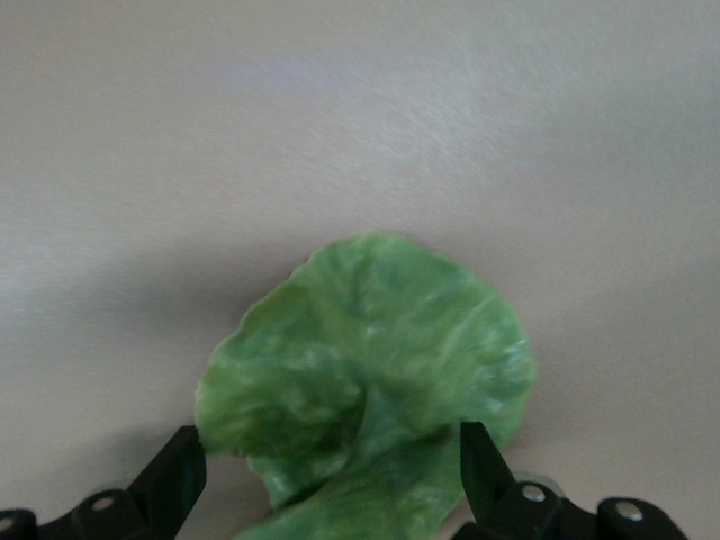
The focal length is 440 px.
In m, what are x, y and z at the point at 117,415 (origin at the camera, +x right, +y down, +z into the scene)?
(-0.088, 0.052, 0.155)

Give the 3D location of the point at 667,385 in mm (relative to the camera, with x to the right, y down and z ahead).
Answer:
(110, 41, 155)

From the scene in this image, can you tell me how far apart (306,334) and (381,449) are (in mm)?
49

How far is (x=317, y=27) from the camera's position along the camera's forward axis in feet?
0.452

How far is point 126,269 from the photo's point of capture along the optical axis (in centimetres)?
14.8

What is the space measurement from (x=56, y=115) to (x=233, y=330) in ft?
0.298

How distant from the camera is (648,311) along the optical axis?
0.151 metres

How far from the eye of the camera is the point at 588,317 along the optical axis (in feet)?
0.497

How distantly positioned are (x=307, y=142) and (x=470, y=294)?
0.245 feet

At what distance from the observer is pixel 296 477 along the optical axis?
0.510 feet

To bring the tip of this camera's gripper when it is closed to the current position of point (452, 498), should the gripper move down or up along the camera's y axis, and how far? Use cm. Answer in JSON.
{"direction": "down", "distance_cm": 2.1}

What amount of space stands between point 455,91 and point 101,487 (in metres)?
0.187

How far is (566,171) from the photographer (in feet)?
0.474

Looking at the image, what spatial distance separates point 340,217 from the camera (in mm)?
146

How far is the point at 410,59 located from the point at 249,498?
6.49 inches

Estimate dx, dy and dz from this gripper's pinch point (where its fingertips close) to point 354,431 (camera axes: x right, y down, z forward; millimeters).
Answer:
(8, -3, -9)

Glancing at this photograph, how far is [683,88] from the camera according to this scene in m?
0.141

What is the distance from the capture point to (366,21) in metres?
0.138

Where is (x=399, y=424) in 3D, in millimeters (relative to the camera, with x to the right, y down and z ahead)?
(13, 54, 154)

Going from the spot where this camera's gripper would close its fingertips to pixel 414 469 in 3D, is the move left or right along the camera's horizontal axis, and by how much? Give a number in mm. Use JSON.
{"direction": "right", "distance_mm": 29}

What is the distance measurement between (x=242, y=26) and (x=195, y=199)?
57 millimetres

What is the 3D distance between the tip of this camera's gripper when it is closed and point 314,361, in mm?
32
